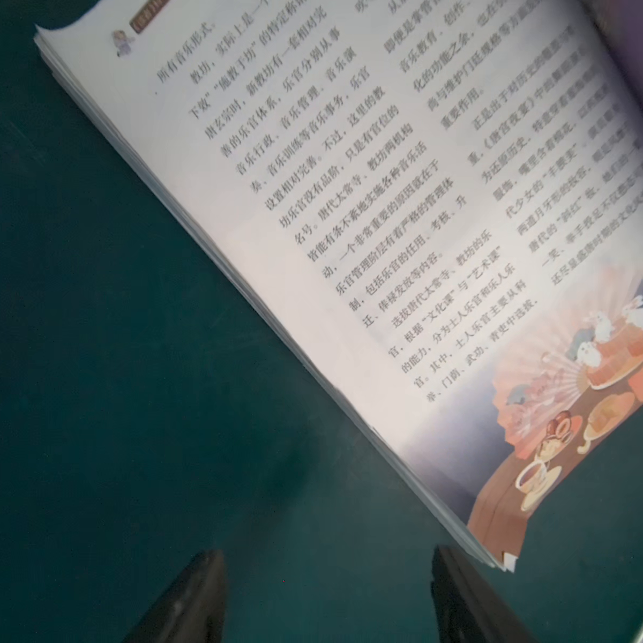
### Estimate the sideways and vertical offset of the book at pixel column 413, row 166 from the gripper's line of sight. Report lengths in mm.
32 millimeters right and 79 millimeters up

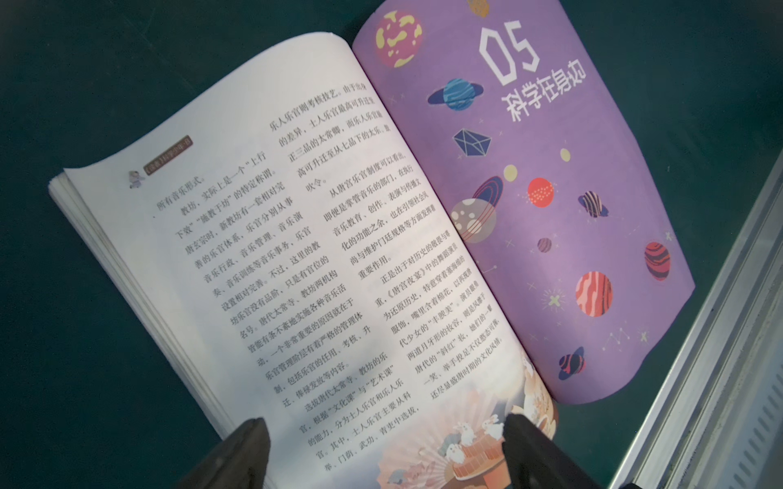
### Estimate the sideways and vertical offset of the book page at pixel column 278, row 228 from the gripper's line of sight. Report lengths in mm.
56 millimeters left and 35 millimeters up

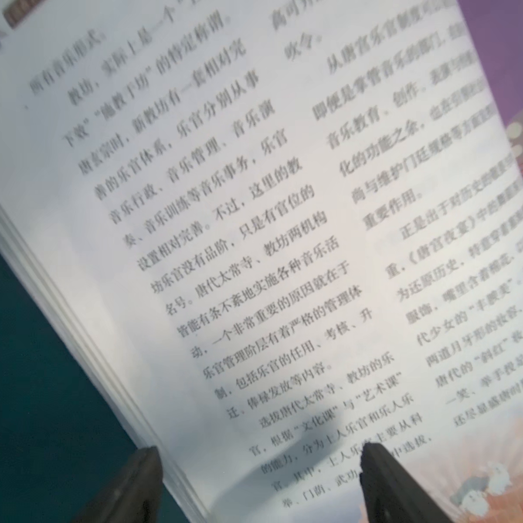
### Estimate the sideways and vertical offset of the book page from the gripper's line of sight. Report lengths in mm.
4 millimeters left and 72 millimeters up

